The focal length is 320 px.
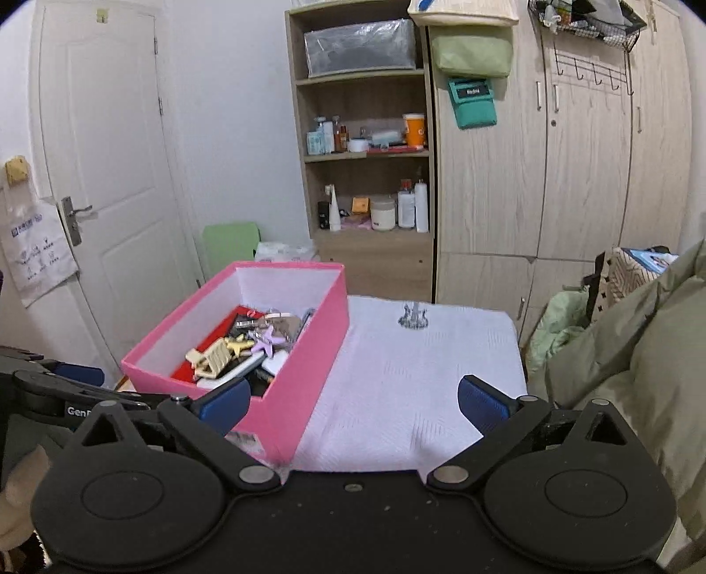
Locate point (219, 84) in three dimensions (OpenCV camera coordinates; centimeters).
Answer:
(-66.2, -108.8, 126.5)

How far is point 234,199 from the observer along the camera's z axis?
160.4 centimetres

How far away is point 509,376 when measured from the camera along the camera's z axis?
412mm

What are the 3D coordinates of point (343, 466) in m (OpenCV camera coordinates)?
(-0.010, 0.171, 0.318)

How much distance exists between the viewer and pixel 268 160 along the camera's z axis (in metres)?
1.46

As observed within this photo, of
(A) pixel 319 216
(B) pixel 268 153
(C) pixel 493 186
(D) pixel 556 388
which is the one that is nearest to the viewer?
(D) pixel 556 388

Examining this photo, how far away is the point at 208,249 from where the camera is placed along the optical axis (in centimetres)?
176.7

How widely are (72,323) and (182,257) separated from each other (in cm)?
79.6

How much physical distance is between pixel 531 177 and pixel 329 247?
792 mm

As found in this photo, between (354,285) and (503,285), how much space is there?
58.9 cm

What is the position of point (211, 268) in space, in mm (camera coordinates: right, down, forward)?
(-836, -211, 1813)

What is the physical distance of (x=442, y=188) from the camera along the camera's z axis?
102.9 cm

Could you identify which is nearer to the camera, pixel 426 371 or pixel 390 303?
pixel 426 371

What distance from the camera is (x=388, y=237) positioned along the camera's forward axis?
1207mm

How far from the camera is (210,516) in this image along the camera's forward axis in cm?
4.3

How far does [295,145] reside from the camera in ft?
4.59

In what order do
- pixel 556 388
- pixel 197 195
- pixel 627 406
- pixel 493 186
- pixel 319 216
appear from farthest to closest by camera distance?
pixel 197 195, pixel 319 216, pixel 493 186, pixel 556 388, pixel 627 406

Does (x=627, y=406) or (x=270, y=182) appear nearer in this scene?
(x=627, y=406)

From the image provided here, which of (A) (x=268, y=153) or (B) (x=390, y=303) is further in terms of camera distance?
(A) (x=268, y=153)

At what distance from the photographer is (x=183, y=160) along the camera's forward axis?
1510 millimetres

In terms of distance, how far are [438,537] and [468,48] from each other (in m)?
1.07

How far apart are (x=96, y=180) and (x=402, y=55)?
1.28 m

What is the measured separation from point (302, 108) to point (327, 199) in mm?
413
